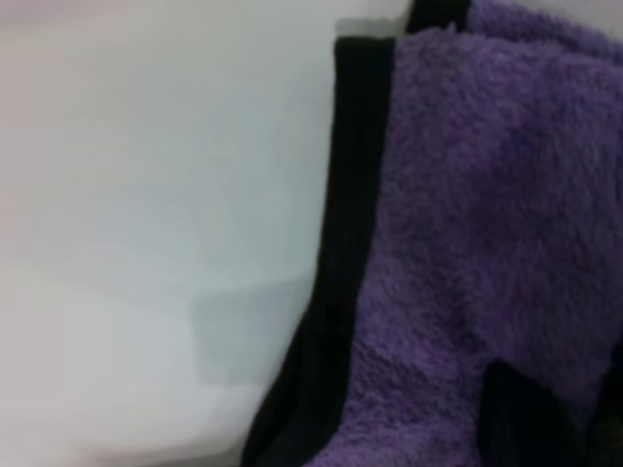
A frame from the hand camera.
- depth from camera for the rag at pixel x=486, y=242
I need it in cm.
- 12.0 centimeters
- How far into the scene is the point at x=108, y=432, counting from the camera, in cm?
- 14.6 centimeters
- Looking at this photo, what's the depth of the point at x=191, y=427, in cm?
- 14.4 centimeters
